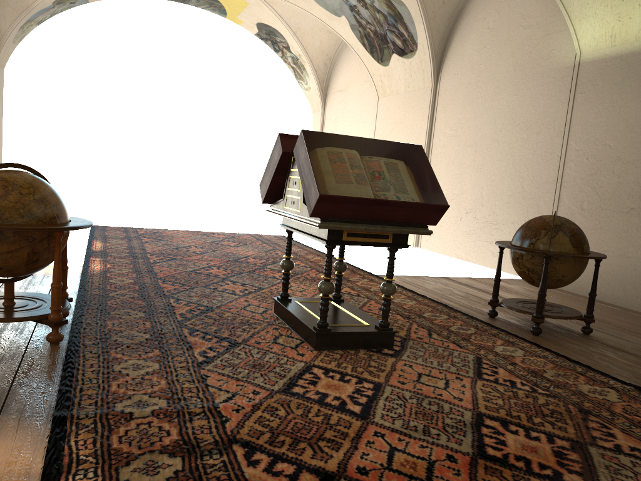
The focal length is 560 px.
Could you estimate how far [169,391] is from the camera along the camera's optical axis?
379 cm

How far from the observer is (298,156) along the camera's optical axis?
16.3 feet

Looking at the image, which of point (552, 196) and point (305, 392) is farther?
point (552, 196)

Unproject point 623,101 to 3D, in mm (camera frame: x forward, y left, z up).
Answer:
(8984, -4899, 2424)

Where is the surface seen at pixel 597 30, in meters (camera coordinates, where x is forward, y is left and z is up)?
(9.40, -4.69, 3.74)

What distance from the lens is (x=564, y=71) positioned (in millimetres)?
10286

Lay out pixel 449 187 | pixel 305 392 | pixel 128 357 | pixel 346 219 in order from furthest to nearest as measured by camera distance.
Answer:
pixel 449 187, pixel 346 219, pixel 128 357, pixel 305 392

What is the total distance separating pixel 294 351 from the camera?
4.90 meters

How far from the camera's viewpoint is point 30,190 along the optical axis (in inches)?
175

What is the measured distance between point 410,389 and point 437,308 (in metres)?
3.16

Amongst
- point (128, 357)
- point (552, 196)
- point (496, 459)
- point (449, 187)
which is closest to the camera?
point (496, 459)

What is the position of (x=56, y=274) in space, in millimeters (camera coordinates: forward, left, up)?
(4481, 2130, -181)

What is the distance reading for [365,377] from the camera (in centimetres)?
440

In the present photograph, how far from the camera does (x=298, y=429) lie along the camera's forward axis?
3.40 m

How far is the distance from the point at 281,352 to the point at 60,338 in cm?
182

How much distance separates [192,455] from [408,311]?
14.2 feet

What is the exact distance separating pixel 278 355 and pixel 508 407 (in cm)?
189

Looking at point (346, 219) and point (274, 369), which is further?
point (346, 219)

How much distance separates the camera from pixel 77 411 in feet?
11.0

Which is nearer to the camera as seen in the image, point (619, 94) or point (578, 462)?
point (578, 462)

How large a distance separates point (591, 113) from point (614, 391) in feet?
21.2

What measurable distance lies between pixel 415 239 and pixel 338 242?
33.3 ft

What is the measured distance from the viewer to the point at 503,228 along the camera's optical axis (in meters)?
11.7
